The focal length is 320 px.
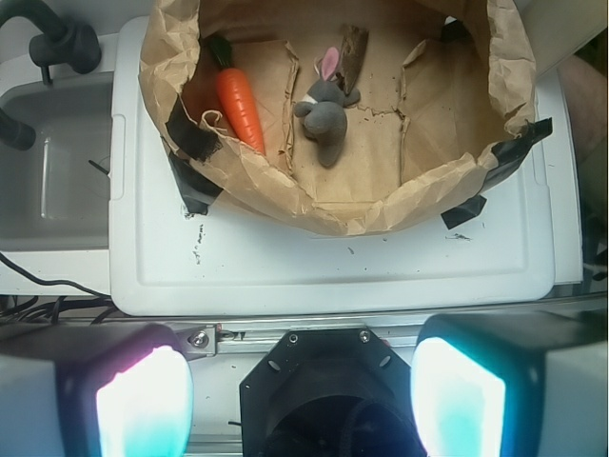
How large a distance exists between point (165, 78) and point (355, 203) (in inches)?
7.15

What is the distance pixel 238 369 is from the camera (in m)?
0.278

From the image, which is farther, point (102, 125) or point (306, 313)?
point (102, 125)

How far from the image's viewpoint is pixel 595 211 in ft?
0.897

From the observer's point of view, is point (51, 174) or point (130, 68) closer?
point (130, 68)

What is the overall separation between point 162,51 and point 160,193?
0.432 ft

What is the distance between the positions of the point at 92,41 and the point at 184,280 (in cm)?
26.7

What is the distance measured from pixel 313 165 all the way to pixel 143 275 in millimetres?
186

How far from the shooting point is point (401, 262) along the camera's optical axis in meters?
0.277

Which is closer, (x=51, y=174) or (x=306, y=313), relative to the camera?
(x=306, y=313)

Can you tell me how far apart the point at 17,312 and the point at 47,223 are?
0.383 feet

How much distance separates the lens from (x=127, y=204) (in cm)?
28.8

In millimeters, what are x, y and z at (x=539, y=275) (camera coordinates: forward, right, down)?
(271, 228, 39)

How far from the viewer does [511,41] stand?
18.3cm

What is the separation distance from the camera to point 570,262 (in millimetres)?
271

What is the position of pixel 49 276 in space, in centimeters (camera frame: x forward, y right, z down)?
(30.3, -24.3, 4.4)

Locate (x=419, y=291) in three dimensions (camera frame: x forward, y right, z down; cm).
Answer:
(27.4, 11.4, 5.2)

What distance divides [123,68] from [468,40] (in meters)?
0.330

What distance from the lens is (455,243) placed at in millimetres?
276

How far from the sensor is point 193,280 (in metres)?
0.282

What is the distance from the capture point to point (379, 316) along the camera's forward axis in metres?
0.273
